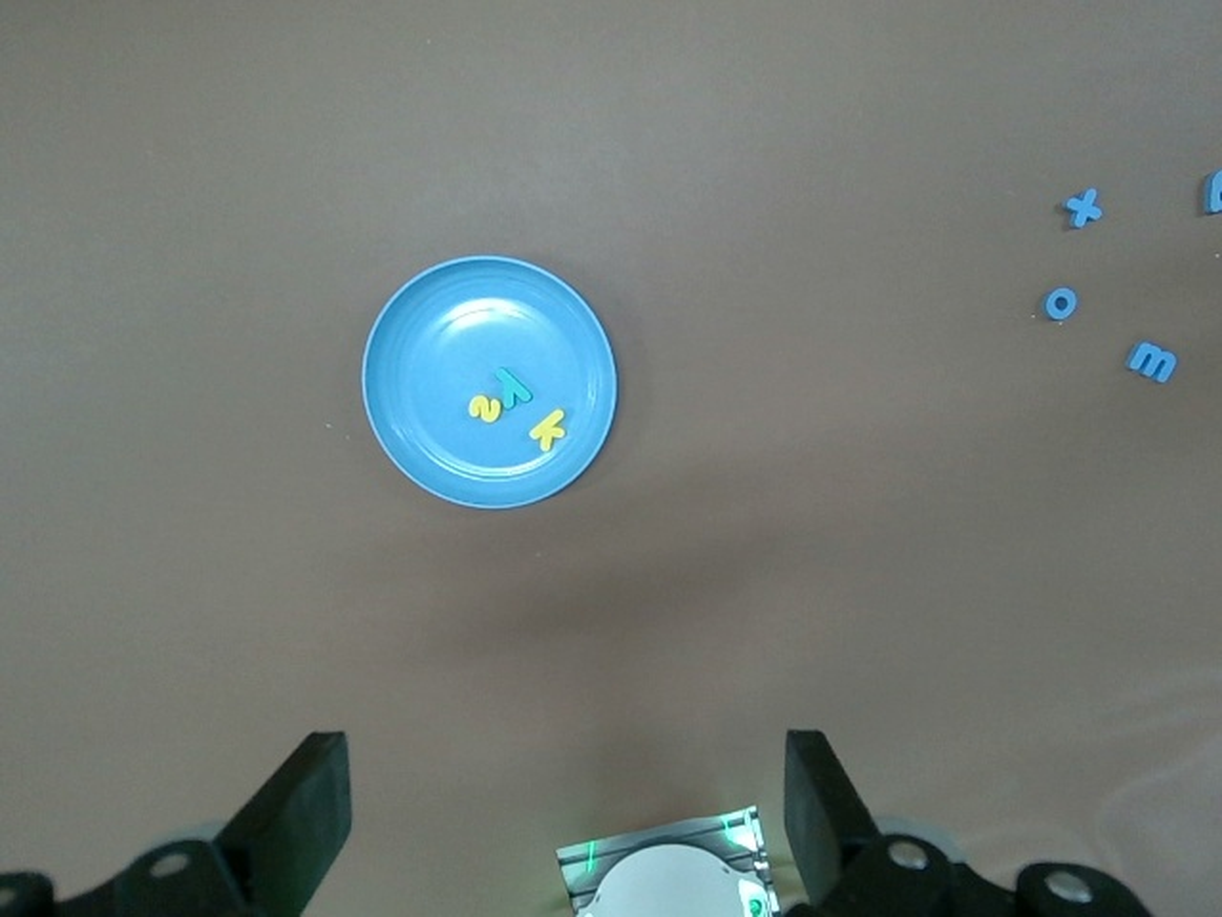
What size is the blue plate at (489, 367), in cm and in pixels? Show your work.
Physical size ≈ 19.6 cm
Edge pixels: (363, 382), (615, 382)
Apparent size = 615 − 363 = 252 px
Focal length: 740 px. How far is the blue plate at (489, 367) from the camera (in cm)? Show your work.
Distance = focal length × physical size / apparent size = 740 × 19.6 / 252 = 57.6 cm
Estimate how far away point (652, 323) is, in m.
0.595
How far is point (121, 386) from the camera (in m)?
0.589
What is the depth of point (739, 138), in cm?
56.8
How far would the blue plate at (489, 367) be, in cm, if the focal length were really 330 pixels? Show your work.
Distance = focal length × physical size / apparent size = 330 × 19.6 / 252 = 25.7 cm
